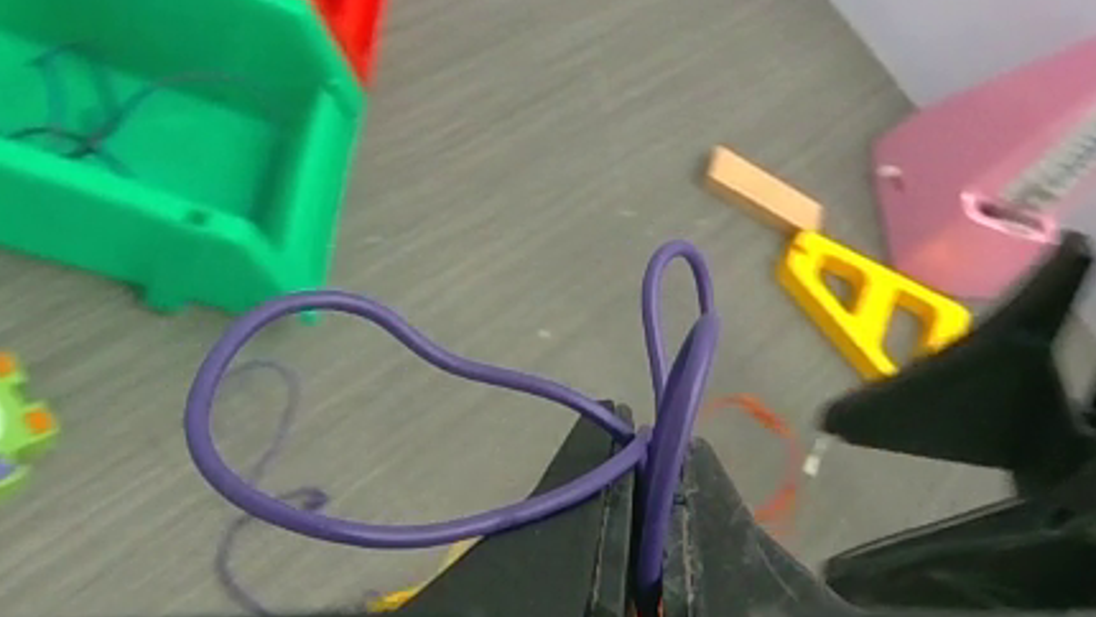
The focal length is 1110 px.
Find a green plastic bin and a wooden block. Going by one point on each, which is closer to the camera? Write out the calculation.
Green plastic bin: pixel (90, 100), depth ≈ 46.9 cm
Wooden block: pixel (737, 177), depth ≈ 64.1 cm
Compare the depths: 46.9 < 64.1
Closer to the camera: green plastic bin
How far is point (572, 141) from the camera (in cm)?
60.5
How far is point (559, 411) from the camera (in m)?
0.528
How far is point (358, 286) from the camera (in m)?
0.501
